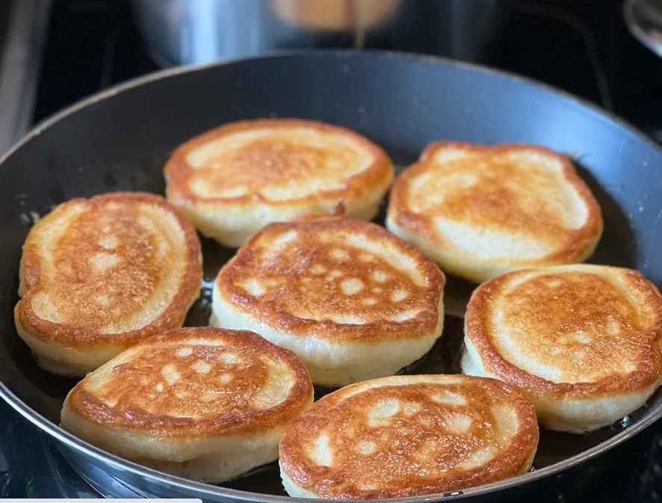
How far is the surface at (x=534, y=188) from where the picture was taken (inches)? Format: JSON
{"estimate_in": 24.5}
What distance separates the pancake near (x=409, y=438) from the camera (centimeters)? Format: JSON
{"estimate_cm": 47.4}
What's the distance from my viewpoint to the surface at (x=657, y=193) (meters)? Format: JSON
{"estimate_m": 0.608}
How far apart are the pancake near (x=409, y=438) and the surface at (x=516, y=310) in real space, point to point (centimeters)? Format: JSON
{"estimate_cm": 9.4}
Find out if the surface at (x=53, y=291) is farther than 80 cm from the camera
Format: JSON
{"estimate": false}
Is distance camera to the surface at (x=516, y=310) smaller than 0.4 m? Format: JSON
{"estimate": false}
